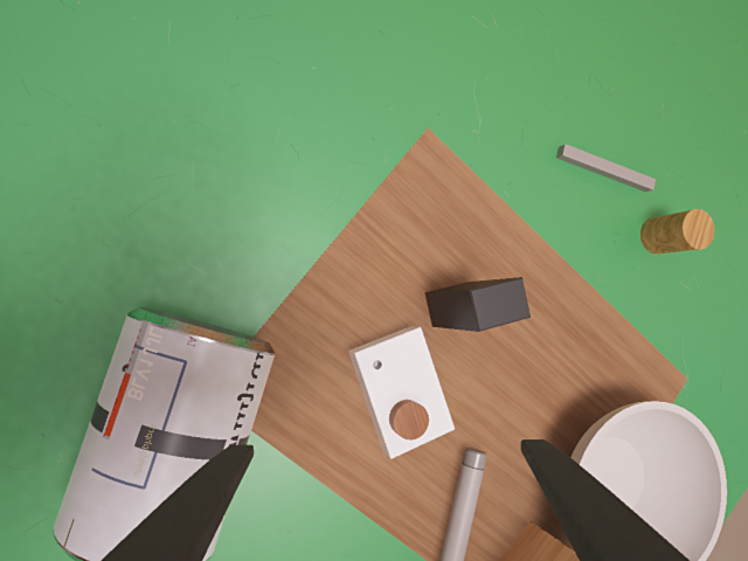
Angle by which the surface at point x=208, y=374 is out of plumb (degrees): 79
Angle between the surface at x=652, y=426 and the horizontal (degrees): 50
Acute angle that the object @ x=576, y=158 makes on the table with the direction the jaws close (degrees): 15
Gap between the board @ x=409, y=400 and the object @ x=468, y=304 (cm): 1.3
